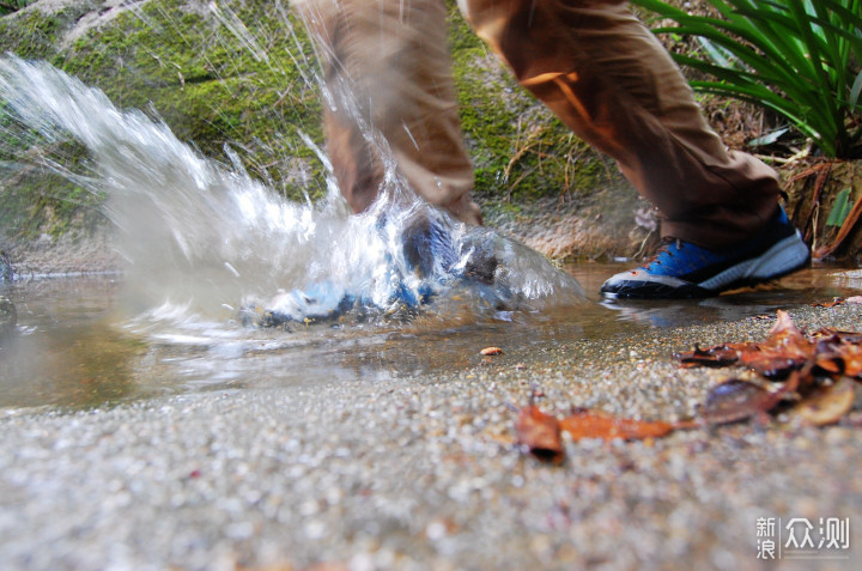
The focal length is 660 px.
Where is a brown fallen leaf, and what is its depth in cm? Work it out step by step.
Location: (759, 353)
Opposite edges: (679, 360), (815, 345)
Size in pixels = √((815 − 679)² + (360 − 345)²) = 137 px
Actual size ≈ 9.5 cm
Depth = focal length × actual size / size in pixels = 660 × 9.5 / 137 = 45.8 cm
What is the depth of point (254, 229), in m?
1.039
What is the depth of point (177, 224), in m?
1.117
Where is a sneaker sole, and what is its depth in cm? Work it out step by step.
Location: (724, 279)
Opposite edges: (607, 296), (808, 255)
Size in pixels = √((808 − 607)² + (296 − 255)²) = 205 px
Actual size ≈ 31.4 cm
Depth = focal length × actual size / size in pixels = 660 × 31.4 / 205 = 101.1 cm
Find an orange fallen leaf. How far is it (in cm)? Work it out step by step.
Location: (611, 426)
Opposite edges: (560, 423), (671, 430)
Size in pixels = √((671 − 560)² + (430 − 423)²) = 111 px
Actual size ≈ 6.2 cm
Depth = focal length × actual size / size in pixels = 660 × 6.2 / 111 = 36.9 cm
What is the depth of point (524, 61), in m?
0.864
